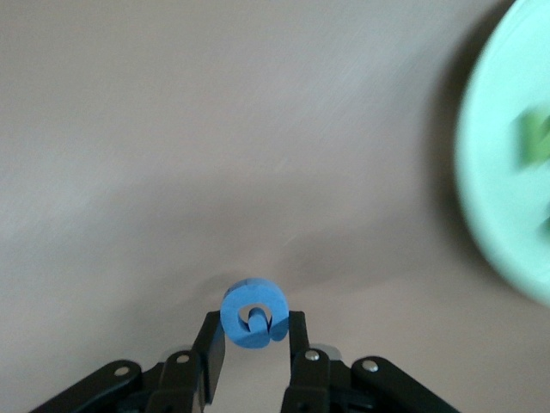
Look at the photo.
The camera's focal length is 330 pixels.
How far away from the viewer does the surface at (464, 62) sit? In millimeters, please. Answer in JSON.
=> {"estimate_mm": 185}
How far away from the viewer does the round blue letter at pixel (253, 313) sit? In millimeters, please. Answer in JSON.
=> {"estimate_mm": 146}
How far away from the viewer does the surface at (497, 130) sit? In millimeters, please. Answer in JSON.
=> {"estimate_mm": 188}
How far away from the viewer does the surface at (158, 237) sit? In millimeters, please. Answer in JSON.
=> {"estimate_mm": 200}
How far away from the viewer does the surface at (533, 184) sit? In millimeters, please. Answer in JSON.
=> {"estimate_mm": 194}
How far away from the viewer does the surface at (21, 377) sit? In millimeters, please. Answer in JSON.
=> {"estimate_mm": 215}
